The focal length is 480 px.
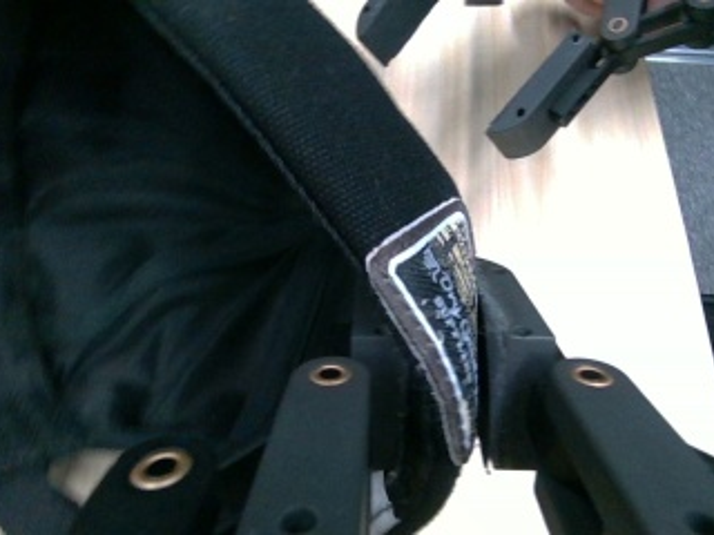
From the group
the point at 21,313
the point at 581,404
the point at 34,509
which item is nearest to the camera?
the point at 581,404

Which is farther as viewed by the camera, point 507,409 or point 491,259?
point 491,259

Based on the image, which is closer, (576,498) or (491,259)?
(576,498)

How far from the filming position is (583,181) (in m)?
0.214

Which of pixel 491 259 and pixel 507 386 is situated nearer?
pixel 507 386

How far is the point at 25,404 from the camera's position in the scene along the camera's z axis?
184mm

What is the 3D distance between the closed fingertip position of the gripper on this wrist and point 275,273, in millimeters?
102

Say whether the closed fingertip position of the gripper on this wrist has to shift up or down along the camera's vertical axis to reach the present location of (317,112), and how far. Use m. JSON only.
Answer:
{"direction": "up", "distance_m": 0.030}

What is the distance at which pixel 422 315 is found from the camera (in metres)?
0.069

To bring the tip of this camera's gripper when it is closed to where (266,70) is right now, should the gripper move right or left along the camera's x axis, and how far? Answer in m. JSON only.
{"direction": "left", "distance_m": 0.031}

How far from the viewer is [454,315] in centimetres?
7.2

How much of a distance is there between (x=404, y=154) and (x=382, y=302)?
2.6cm

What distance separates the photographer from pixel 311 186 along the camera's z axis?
0.072 metres

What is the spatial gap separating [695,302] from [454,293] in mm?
163

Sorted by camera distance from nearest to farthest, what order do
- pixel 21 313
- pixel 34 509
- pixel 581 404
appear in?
pixel 581 404, pixel 34 509, pixel 21 313

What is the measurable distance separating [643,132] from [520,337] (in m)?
0.202

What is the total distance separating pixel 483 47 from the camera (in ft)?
0.844

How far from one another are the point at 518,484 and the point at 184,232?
0.161 metres

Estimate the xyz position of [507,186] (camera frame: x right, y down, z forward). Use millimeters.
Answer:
(69, -37, 217)

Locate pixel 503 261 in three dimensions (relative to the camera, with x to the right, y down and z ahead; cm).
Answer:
(6.2, -0.2, 20.0)

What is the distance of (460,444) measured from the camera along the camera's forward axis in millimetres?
75

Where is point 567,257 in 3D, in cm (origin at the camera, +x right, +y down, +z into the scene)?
(8.9, -0.4, 19.8)

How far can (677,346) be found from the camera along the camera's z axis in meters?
0.178

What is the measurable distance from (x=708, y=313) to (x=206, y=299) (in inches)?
15.05

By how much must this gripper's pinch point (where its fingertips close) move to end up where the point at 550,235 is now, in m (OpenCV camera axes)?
(0.066, -0.020, 0.092)

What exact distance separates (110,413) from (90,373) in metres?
0.018

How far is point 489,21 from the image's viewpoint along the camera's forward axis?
0.267 metres
